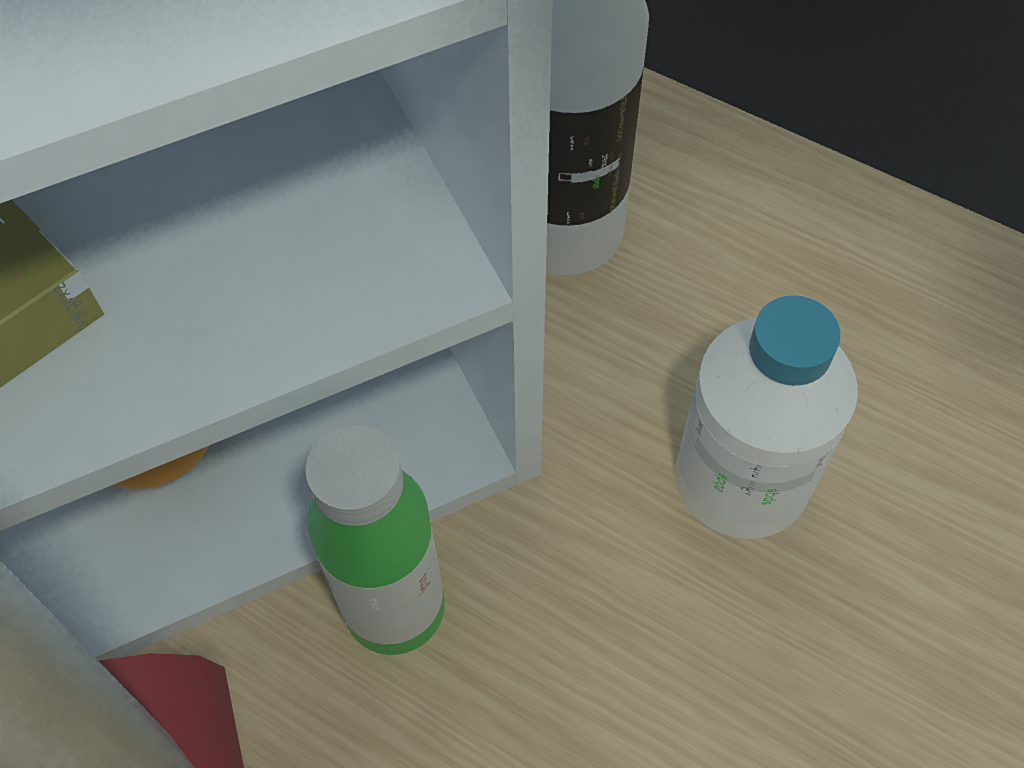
[INFO] the bottle at [765, 418] camera range: 17 inches.
[INFO] distance the point at [130, 74] to the bottle at [765, 418]: 10 inches.
[INFO] the point at [780, 71] depth estimate: 73 inches.
[INFO] the point at [425, 73] minus the point at [130, 74] depth: 5 inches.
[INFO] the point at [804, 410] range from camera: 17 inches.
[INFO] the point at [53, 545] depth (from camera): 20 inches.
[INFO] the point at [602, 573] depth (from camera): 20 inches.
